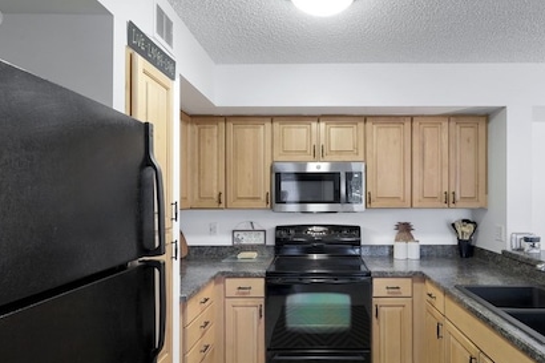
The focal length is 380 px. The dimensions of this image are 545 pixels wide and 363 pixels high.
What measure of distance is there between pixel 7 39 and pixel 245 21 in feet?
3.84

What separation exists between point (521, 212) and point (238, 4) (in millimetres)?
2416

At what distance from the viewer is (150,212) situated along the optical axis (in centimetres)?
111

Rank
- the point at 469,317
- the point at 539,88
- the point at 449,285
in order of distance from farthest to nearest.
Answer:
the point at 539,88, the point at 449,285, the point at 469,317

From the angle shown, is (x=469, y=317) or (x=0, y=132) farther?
(x=469, y=317)

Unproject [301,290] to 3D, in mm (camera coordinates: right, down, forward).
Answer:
(219, 796, 2667)

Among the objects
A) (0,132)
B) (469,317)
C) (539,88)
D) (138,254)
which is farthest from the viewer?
(539,88)

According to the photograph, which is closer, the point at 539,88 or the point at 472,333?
the point at 472,333

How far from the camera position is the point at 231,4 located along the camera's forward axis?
2.11 metres

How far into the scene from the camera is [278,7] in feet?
6.89

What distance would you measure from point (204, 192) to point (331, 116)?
124 cm

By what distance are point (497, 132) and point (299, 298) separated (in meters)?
2.03

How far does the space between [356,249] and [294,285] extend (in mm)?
804

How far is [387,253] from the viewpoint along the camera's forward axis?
3272mm

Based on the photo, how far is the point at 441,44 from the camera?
97.4 inches

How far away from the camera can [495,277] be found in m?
2.34

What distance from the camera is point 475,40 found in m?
2.38

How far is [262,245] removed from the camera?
3.44 meters

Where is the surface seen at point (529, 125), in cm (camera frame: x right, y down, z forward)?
(197, -43, 268)

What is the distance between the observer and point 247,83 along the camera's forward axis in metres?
3.00

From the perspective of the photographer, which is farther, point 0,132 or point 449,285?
point 449,285

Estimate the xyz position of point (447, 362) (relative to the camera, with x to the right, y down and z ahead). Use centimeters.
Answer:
(107, 110, 210)

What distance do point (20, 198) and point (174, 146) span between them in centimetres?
147
